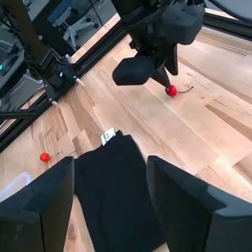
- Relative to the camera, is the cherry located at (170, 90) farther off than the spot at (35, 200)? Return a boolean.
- True
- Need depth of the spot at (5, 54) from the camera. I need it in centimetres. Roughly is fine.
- About 121 cm
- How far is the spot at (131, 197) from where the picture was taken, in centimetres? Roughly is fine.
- About 39 cm
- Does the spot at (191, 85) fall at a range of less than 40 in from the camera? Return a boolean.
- True
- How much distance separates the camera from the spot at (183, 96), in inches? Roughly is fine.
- About 18 in
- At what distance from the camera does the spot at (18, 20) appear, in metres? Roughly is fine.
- About 0.50 m
